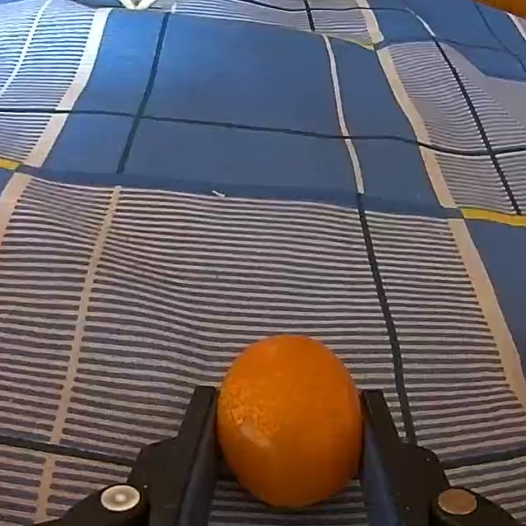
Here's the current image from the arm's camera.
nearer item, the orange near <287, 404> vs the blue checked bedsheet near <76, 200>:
orange
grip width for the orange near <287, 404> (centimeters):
3.1
